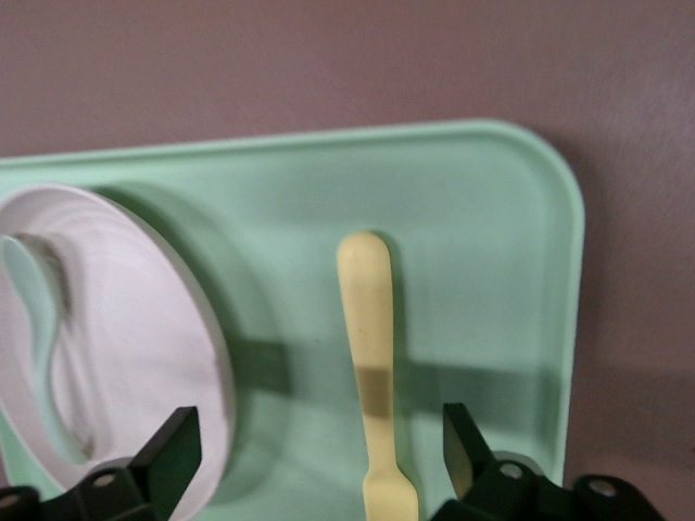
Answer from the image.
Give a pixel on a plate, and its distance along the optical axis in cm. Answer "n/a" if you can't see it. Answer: 118,325, 24 centimeters
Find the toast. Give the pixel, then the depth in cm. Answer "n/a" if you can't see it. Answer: n/a
